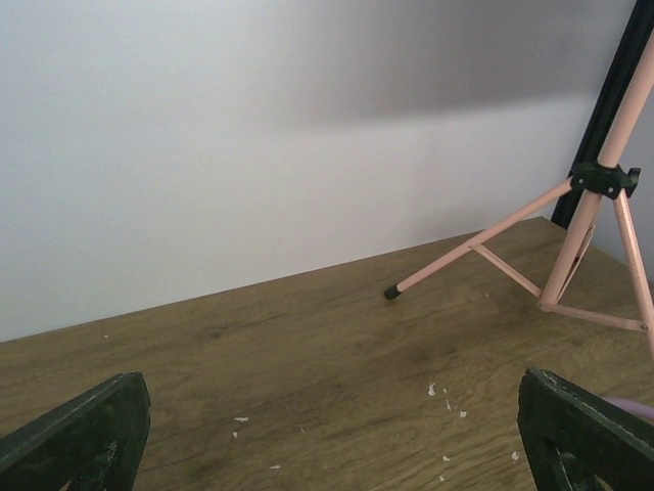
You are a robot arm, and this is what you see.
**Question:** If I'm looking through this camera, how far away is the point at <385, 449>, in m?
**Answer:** Looks like 0.437 m.

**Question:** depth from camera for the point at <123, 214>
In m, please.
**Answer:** About 0.527 m.

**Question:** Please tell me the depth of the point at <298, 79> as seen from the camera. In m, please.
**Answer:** Roughly 0.524 m.

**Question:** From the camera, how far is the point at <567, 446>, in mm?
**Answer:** Looks like 76 mm.

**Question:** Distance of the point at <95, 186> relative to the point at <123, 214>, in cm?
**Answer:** Roughly 4.8 cm.

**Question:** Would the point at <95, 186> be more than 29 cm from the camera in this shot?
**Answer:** yes

